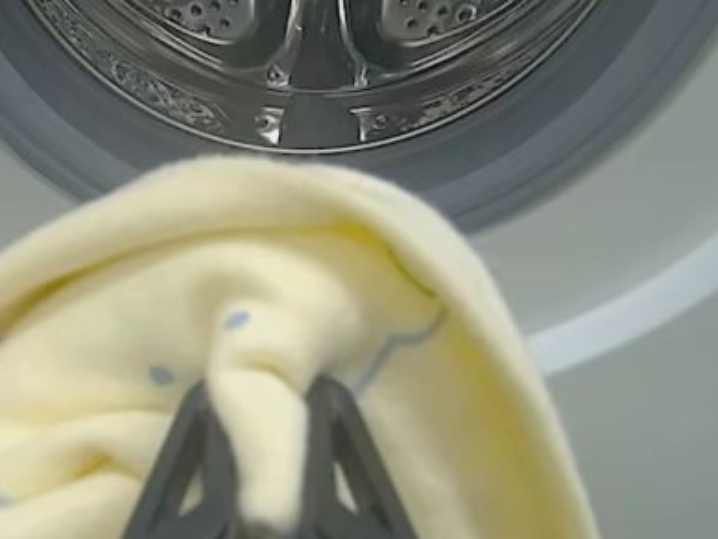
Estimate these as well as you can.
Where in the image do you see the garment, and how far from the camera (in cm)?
(122, 403), 10.8 centimeters

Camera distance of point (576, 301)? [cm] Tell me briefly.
41.2 centimeters from the camera.

